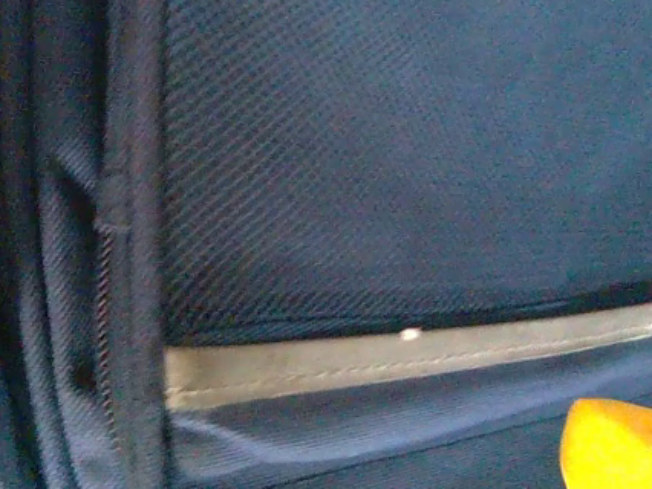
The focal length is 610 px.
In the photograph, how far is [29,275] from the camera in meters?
0.10

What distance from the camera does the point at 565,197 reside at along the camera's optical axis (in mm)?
180

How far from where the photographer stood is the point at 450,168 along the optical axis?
5.82 inches

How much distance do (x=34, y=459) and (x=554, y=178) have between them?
0.15 meters

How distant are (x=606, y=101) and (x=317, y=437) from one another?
0.14 m

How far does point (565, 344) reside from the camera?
0.557 feet

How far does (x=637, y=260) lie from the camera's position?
20.5 centimetres

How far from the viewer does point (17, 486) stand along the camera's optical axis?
0.374 feet

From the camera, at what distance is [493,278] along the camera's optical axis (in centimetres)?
15.9

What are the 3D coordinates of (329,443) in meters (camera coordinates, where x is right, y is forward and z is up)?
(0.000, 0.125, -0.040)

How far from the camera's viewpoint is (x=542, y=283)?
6.77 inches

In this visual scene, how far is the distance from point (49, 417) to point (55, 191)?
0.142 ft

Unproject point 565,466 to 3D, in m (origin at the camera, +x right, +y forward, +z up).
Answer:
(0.037, 0.102, -0.035)

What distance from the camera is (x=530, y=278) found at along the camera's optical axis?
0.17m

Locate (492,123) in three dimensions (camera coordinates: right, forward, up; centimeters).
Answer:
(4.2, 15.7, 3.1)

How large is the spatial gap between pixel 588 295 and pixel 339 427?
0.10 m
